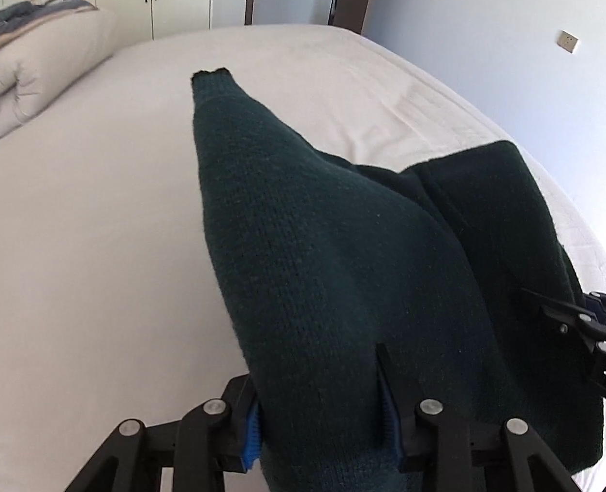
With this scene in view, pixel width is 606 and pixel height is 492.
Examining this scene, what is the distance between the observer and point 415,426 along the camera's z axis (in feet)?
0.233

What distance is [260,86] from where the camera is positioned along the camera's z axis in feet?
1.831

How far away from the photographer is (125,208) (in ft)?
1.064

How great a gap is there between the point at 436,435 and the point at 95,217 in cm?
40.4

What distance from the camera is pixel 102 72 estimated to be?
0.749 meters

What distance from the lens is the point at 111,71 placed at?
28.86 inches

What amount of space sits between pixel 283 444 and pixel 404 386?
4.8 centimetres

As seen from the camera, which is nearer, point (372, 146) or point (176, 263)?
point (176, 263)

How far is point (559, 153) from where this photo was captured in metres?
0.935

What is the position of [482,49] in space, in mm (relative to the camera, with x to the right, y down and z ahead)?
(898, -1057, 1077)

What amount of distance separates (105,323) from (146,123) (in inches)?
14.91

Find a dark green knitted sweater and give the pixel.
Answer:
(321, 248)

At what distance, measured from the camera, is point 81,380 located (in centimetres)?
20.3

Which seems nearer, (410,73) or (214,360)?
(214,360)

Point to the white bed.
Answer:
(55, 253)

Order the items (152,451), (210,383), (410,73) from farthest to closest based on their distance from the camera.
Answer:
1. (410,73)
2. (210,383)
3. (152,451)

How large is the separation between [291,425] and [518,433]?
0.244ft

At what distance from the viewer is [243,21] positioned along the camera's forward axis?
79.40 inches

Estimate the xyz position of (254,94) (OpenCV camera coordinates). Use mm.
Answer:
(-100, -303, 533)
